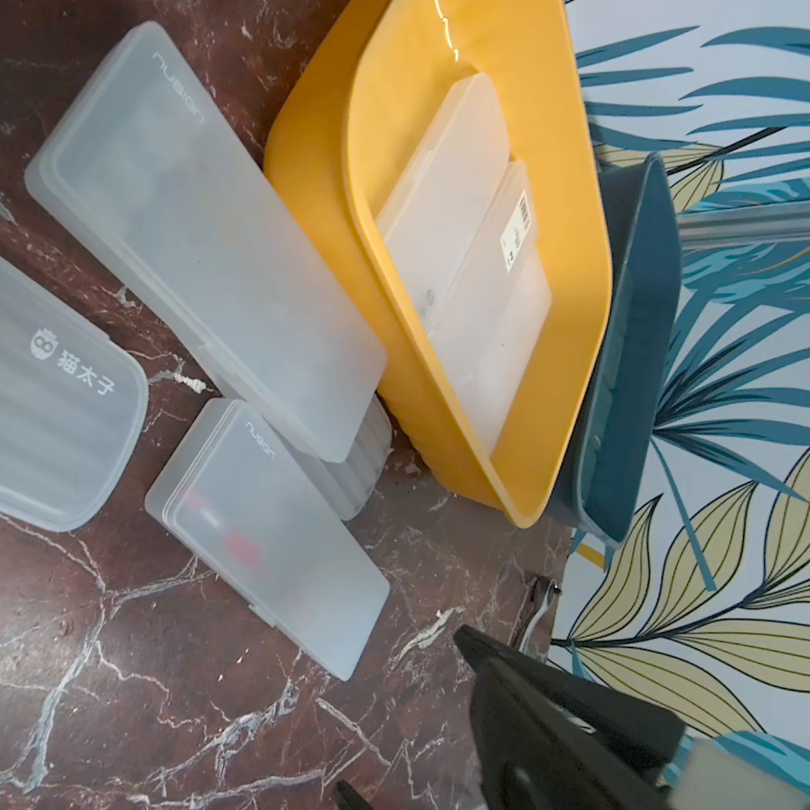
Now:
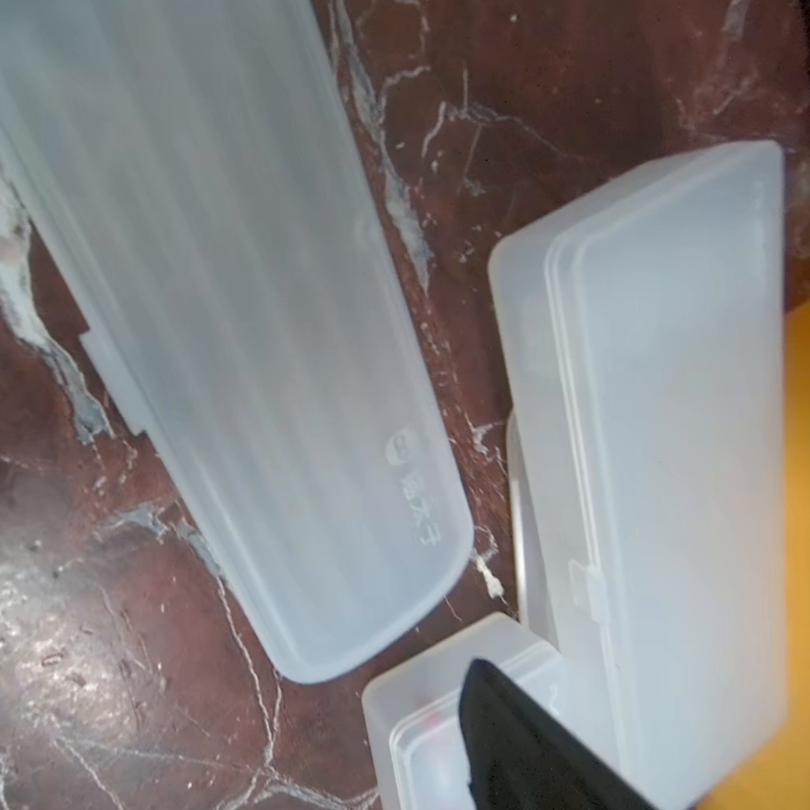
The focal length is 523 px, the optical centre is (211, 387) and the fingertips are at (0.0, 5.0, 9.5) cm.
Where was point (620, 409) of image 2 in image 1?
[157, 241]
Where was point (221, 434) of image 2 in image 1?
out of view
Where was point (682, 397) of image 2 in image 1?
[197, 210]
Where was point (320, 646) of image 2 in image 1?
[79, 497]
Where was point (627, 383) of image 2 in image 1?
[151, 222]
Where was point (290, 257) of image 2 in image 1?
out of view
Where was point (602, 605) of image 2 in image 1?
[229, 362]
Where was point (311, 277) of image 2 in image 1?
out of view
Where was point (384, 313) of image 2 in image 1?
out of view
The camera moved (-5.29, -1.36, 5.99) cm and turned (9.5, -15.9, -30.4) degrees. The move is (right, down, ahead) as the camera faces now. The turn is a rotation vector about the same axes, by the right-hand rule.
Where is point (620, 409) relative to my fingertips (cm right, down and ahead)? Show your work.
In image 1: (157, 241)
Lens distortion: small
Without the rotation = (157, 241) rotated by (-9.5, 15.9, 30.4) degrees = (355, 356)
Disparity in x = 355 - 620 = -265 px
Pixels from centre = 355 - 211 = 144 px
Depth = (focal length * move right - pixels from centre * move ahead) / disparity = (523 * (-5.29) - 144 * 5.99) / (-265) = (-2766.67 - 862.56) / (-265) = -3629.23 / (-265) = 13.7 cm
Right of the camera = (x - centre x) * depth / focal length = (620 - 211) * 13.7 / 523 = 10.7 cm
Down from the camera = (y - centre y) * depth / focal length = (409 - 387) * 13.7 / 523 = 0.6 cm
Offset = (right, down, depth) - fingertips = (10.7, 0.6, 13.7) - (0.0, 5.0, 9.5) = (10.7, -4.4, 4.2) cm
Between the fingers? no
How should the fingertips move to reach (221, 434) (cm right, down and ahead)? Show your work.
In image 1: out of view, so can't triangulate
Estimated depth ~ 13.0 cm
Right of the camera = (x - centre x) * depth / focal length = (221 - 211) * 13.0 / 523 = 0.2 cm
Down from the camera = (y - centre y) * depth / focal length = (434 - 387) * 13.0 / 523 = 1.2 cm
Offset = (right, down, depth) - fingertips = (0.2, 1.2, 13.0) - (0.0, 5.0, 9.5) = (0.2, -3.8, 3.5) cm
Between the fingers? no
